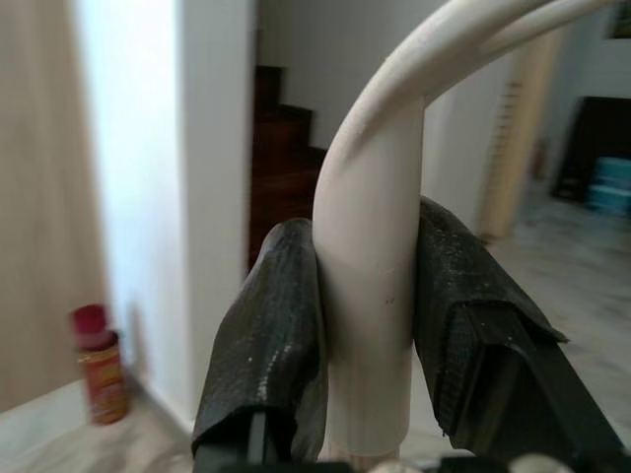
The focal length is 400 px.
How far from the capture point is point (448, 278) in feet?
0.208

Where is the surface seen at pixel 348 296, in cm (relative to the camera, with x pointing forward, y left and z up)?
(7.5, -0.6, -1.2)

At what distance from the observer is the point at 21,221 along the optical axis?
892 mm

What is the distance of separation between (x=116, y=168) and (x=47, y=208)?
0.225m

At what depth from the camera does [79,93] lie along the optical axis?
88.8 centimetres

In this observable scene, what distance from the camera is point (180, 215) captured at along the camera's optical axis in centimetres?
74.2

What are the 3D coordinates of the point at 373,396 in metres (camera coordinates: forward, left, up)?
(0.086, -0.012, -0.036)

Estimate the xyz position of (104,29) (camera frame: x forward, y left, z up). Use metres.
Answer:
(0.766, 0.409, 0.386)

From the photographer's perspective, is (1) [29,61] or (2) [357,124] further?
(1) [29,61]

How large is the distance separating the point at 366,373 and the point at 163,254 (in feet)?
2.611

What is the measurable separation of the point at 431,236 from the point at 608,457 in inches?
2.79

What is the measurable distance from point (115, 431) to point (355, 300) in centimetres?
113.8

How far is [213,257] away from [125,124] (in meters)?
0.313

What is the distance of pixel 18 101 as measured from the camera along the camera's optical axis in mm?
829

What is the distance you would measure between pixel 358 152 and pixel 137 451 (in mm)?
1094

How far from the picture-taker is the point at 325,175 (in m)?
0.071

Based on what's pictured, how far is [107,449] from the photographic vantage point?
0.924 m

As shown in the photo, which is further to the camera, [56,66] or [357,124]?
[56,66]

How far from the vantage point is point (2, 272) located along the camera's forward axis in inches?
35.33

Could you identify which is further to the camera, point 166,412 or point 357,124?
point 166,412

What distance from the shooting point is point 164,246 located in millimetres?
801
